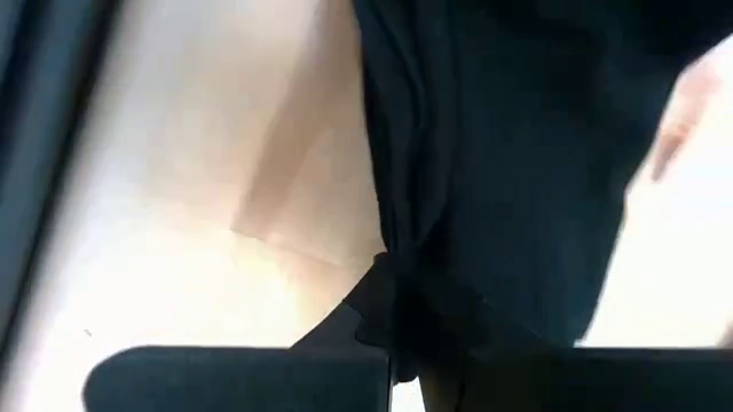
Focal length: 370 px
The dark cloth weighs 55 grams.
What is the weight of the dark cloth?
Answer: The dark cloth weighs 55 grams.
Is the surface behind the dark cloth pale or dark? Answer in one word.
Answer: Pale
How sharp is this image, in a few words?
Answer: Blurry, with soft edges
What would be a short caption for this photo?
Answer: Dark cloth at a gripper's jaws
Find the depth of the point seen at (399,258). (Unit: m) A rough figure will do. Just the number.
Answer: 0.10
